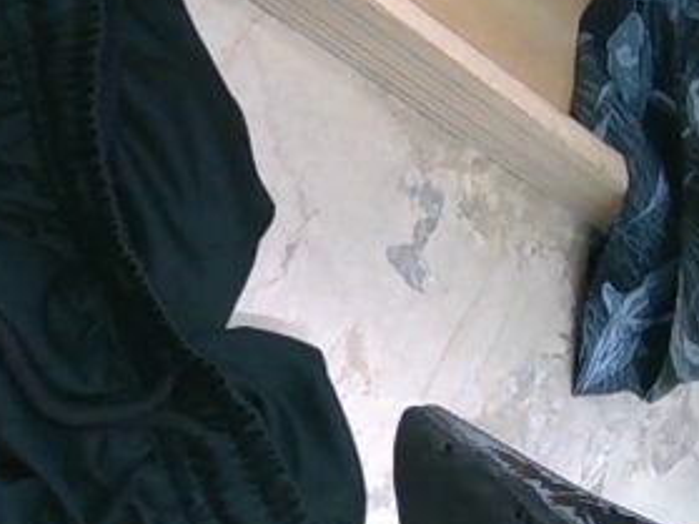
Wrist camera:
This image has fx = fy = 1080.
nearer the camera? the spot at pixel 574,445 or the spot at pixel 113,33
the spot at pixel 113,33
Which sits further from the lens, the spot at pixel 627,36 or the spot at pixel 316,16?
the spot at pixel 627,36
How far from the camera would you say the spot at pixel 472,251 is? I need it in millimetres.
around 623 mm
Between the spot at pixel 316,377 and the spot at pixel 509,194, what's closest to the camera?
the spot at pixel 316,377
